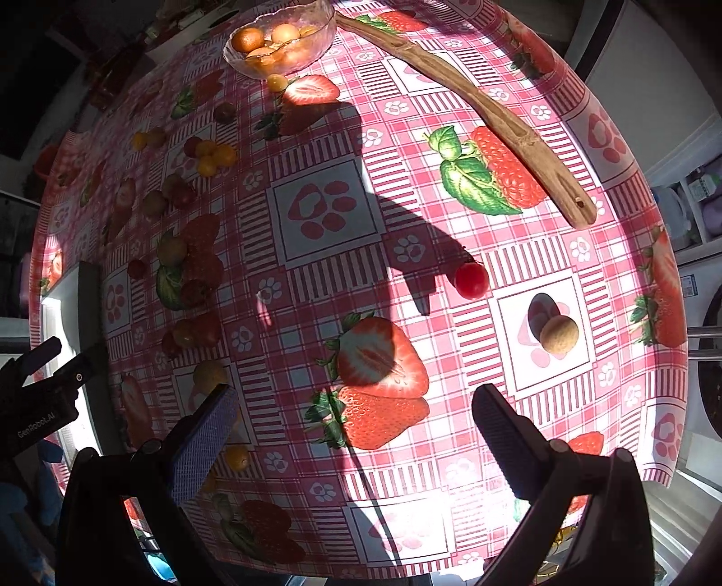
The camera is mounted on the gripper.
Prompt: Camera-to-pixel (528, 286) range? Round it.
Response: 0.15 m

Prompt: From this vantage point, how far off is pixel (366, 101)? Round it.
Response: 0.18 m

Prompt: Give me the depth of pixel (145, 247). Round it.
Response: 0.21 m

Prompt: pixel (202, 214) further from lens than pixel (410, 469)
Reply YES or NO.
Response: YES

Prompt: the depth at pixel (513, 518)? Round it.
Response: 0.14 m

